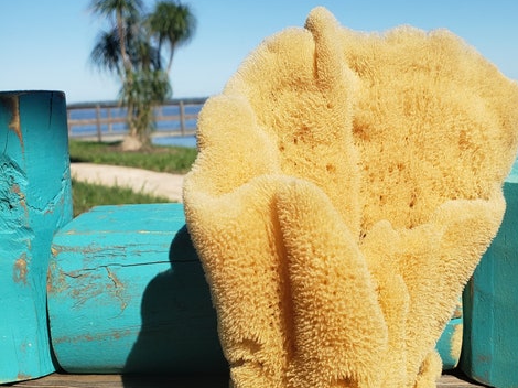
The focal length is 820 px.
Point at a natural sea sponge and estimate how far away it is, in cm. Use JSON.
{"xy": [346, 229], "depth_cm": 40.0}
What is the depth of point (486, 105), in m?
0.421
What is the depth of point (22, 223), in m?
0.446
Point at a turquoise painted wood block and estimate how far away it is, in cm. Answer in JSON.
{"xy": [141, 297], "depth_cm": 44.7}
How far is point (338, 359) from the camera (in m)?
0.399
